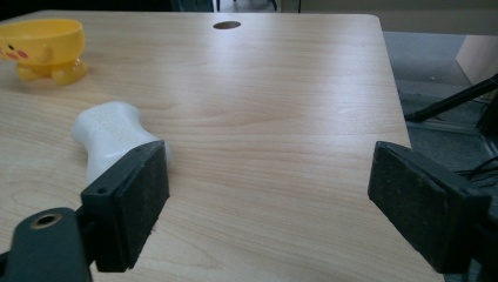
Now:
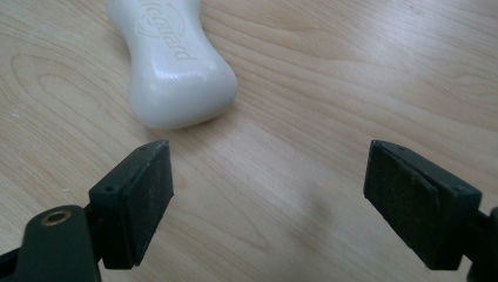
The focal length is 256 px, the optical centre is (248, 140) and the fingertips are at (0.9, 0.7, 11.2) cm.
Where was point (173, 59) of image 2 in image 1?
[117, 142]
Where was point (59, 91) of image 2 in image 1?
[29, 200]
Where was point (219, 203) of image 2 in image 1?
[169, 242]
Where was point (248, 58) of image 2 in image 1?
[183, 139]
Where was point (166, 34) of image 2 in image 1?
[112, 131]
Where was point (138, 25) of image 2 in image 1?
[92, 131]
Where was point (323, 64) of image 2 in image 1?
[239, 128]
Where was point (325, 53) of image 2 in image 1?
[240, 122]
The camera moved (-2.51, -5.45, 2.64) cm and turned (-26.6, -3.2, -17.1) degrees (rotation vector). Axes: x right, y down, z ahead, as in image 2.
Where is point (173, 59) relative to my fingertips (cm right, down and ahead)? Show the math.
Same point in image 1: (117, 142)
Lens distortion: small
With the camera's turn undone = (117, 142) rotated by (26.6, 3.2, 17.1) degrees = (141, -26)
Shift in y = -26 − 59 = -85 px
Pixels from centre = -26 − 140 = -166 px
Depth = (focal length × move down − pixels from centre × move ahead) ÷ shift = (256 × (-5.45) − (-166) × 2.64) ÷ (-85) = (-1395.2 − (-438.24)) ÷ (-85) = -956.96 ÷ (-85) = 11.3 cm
Right of the camera = (x − centre x) × depth ÷ focal length = (173 − 248) × 11.3 ÷ 256 = -3.3 cm
Down from the camera = (y − centre y) × depth ÷ focal length = (59 − 140) × 11.3 ÷ 256 = -3.6 cm
Offset = (right, down, depth) − fingertips = (-3.3, -3.6, 11.3) − (0.9, 0.7, 11.2) = (-4.2, -4.3, 0.1) cm
Between the fingers? no
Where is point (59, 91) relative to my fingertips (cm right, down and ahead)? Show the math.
Same point in image 1: (29, 200)
Lens distortion: small
With the camera's turn undone = (29, 200) rotated by (26.6, 3.2, 17.1) degrees = (51, 14)
Shift in y = 14 − 91 = -77 px
Pixels from centre = 14 − 140 = -126 px
Depth = (focal length × move down − pixels from centre × move ahead) ÷ shift = (256 × (-5.45) − (-126) × 2.64) ÷ (-77) = (-1395.2 − (-332.64)) ÷ (-77) = -1062.56 ÷ (-77) = 13.8 cm
Right of the camera = (x − centre x) × depth ÷ focal length = (59 − 248) × 13.8 ÷ 256 = -10.2 cm
Down from the camera = (y − centre y) × depth ÷ focal length = (91 − 140) × 13.8 ÷ 256 = -2.6 cm
Offset = (right, down, depth) − fingertips = (-10.2, -2.6, 13.8) − (0.9, 0.7, 11.2) = (-11.1, -3.3, 2.6) cm
Between the fingers? no
